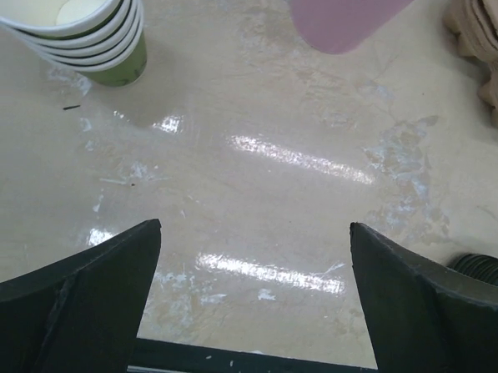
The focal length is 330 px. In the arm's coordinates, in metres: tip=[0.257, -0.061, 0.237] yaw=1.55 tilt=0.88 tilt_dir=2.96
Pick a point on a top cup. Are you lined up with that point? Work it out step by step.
Top cup: pixel (42, 3)
Spot straight below the gripper: (223, 202)
Error right in the picture ≈ -0.131 m
Error up in the picture ≈ 0.140 m
Picture right, in the arm's axes = (cos(yaw), sin(yaw)) = (cos(1.55), sin(1.55)) = (0.021, 1.000)
Picture up, in the arm's axes = (-sin(yaw), cos(yaw)) = (-1.000, 0.021)
Move = error right × picture right + error up × picture up = -0.131 × (0.021, 1.000) + 0.140 × (-1.000, 0.021) = (-0.143, -0.128) m
Target = tip + move = (0.257, -0.061) + (-0.143, -0.128) = (0.114, -0.189) m
Length of the move = √((-0.143)² + (-0.128)²) = 0.192 m
Lined up (within 0.02 m)? 0.192 ≥ 0.02, so no
